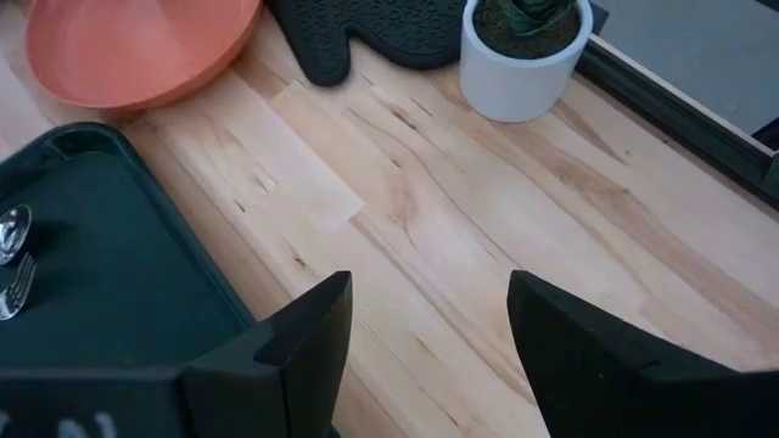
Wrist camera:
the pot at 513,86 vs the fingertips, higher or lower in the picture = higher
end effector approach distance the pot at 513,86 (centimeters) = 23
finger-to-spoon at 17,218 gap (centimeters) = 42
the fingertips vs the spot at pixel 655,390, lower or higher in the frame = higher
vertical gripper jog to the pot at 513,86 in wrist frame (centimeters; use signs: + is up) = 5
